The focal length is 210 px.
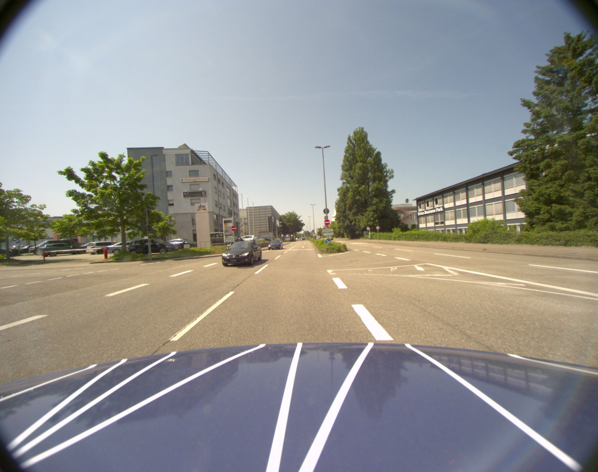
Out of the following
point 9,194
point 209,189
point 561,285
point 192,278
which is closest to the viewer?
point 561,285

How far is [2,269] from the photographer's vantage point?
15473mm

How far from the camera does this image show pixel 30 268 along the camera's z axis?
1526 centimetres

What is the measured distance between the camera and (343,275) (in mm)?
8882

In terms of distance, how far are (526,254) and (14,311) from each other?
73.3ft

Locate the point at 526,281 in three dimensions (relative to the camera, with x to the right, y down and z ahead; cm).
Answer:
(737, 142, 685)

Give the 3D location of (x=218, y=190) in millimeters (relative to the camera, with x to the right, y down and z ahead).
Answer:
(-18215, -10557, 46882)

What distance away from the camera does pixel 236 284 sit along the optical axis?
25.1ft

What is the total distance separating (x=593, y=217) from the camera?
1624 cm

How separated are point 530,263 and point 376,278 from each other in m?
8.97

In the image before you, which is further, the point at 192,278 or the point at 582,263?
the point at 582,263

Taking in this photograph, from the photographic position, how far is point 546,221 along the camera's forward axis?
18388 mm

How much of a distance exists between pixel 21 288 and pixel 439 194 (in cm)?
5603

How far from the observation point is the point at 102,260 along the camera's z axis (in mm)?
19019

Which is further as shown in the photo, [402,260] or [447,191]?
[447,191]

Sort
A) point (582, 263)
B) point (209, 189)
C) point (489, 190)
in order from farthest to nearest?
1. point (209, 189)
2. point (489, 190)
3. point (582, 263)

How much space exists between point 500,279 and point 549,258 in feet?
24.4

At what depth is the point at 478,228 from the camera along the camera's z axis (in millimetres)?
20149

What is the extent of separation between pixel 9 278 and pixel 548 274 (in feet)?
79.9

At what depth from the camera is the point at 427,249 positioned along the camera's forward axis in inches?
823

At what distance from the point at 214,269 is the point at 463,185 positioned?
148ft

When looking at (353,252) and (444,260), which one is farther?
(353,252)

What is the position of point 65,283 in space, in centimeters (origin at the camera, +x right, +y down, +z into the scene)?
(-968, 187, 867)
